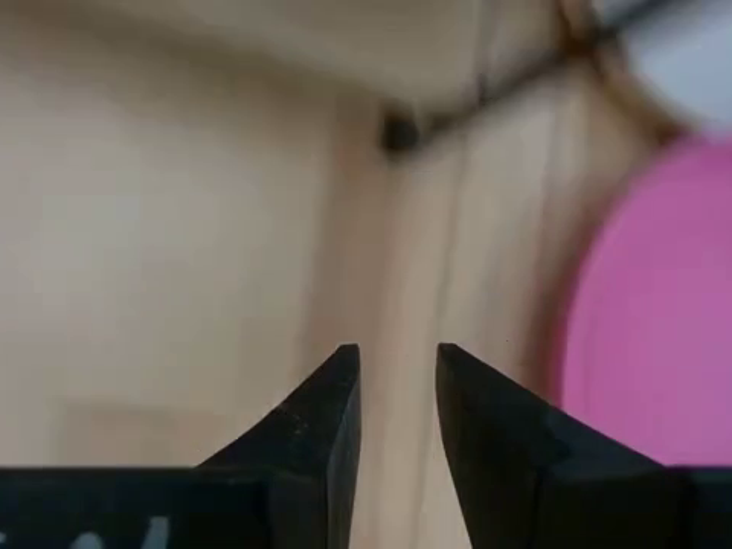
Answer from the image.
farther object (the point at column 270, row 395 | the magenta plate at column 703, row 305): magenta plate at column 703, row 305
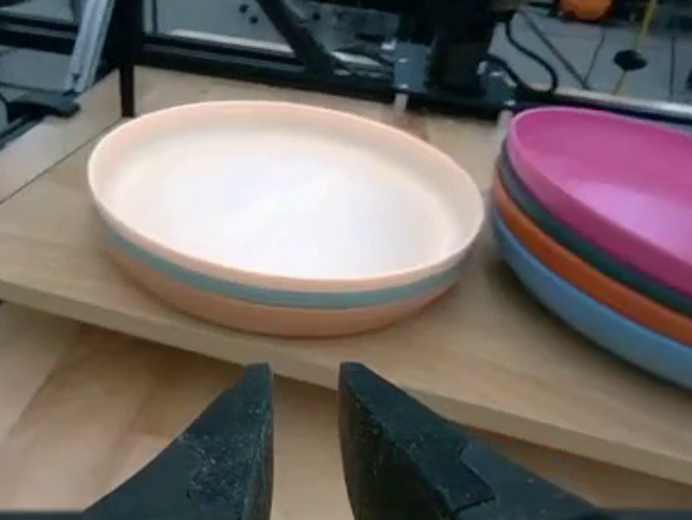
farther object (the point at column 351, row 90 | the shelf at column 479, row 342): point at column 351, row 90
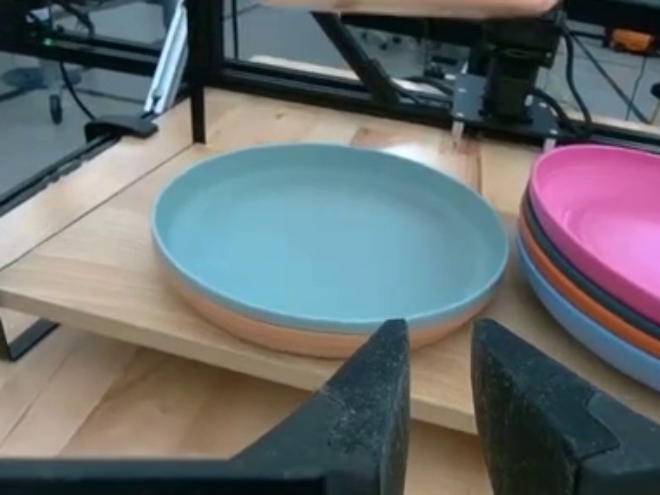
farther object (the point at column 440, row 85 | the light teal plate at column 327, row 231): point at column 440, row 85
